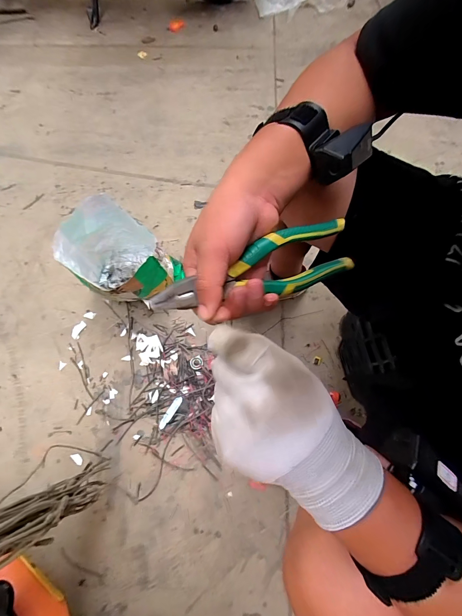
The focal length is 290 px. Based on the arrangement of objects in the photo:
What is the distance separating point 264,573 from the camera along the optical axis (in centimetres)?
63.9

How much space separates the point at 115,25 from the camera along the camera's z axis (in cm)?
125.0

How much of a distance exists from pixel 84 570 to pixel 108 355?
0.493m

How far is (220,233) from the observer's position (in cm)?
23.3

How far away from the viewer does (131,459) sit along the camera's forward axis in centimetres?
73.6

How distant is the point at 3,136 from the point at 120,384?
42.41 inches

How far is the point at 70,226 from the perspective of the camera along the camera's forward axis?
0.682 m

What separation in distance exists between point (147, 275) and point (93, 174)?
0.606 metres

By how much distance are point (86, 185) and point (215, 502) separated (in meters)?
1.055

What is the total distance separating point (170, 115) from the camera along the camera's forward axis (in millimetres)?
1068

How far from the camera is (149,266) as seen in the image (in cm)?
64.7

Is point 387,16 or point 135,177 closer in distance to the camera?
point 387,16

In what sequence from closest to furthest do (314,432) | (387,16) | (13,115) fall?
(314,432)
(387,16)
(13,115)

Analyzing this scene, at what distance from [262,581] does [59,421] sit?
621mm

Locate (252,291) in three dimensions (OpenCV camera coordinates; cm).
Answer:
(1.9, -1.4, 25.3)

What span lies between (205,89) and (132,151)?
1.228ft

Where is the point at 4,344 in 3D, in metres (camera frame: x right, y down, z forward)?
(-0.664, 0.106, 0.853)

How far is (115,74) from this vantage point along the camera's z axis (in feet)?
3.765

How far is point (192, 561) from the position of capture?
66.0cm

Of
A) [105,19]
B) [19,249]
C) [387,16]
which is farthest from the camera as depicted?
[105,19]

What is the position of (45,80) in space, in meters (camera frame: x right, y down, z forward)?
(-0.747, -0.915, 1.171)

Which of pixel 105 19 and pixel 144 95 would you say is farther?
pixel 105 19

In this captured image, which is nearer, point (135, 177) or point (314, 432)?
point (314, 432)
